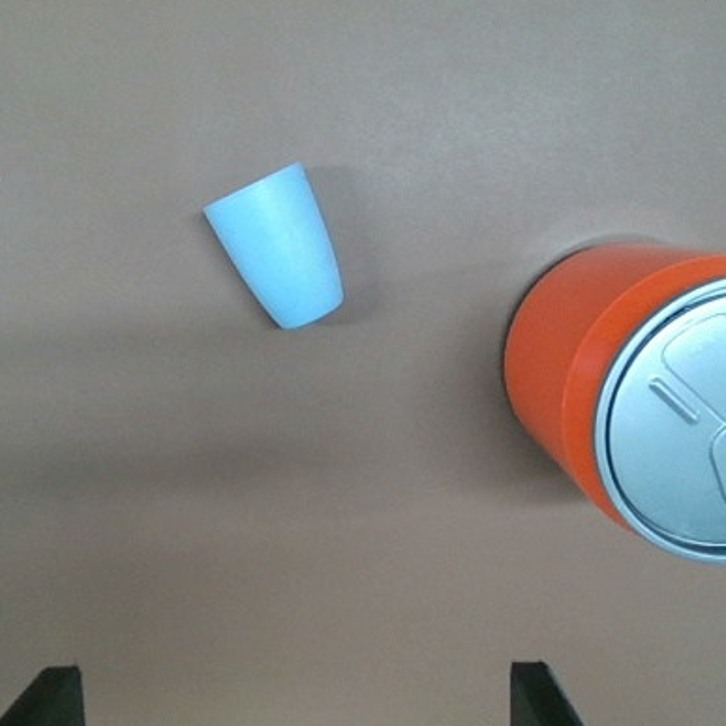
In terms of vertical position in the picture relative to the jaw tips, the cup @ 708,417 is further up.
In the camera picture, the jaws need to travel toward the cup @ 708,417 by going up.
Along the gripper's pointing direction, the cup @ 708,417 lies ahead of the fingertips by 23.2 cm.
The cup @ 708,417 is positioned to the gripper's right.
